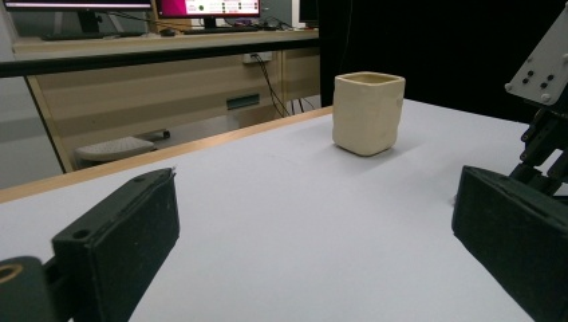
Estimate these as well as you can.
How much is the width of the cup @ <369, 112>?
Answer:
approximately 9.9 cm
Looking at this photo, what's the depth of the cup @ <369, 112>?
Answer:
approximately 39.8 cm
